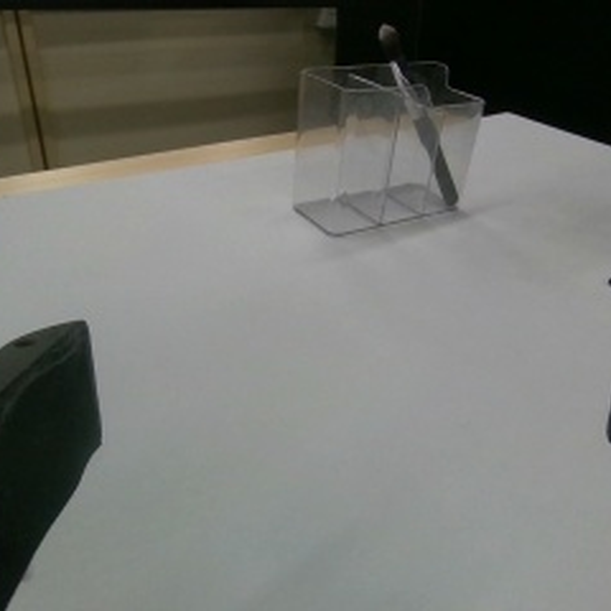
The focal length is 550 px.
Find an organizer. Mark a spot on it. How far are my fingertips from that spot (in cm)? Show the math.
Where the fingertips would meet: pixel (345, 342), depth ≈ 11.4 cm
Organizer: pixel (385, 133), depth ≈ 36.2 cm
Ahead = object depth − fingertip depth = 36.2 − 11.4 = 24.8 cm
Right of the fingertips ≈ 4.7 cm
Down from the fingertips ≈ -12.1 cm
Total distance = √(ahead² + right² + down²) = √(24.8² + 4.7² + (-12.1)²) = 28.0 cm
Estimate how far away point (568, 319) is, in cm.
32.4
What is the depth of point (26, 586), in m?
0.174
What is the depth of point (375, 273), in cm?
35.2
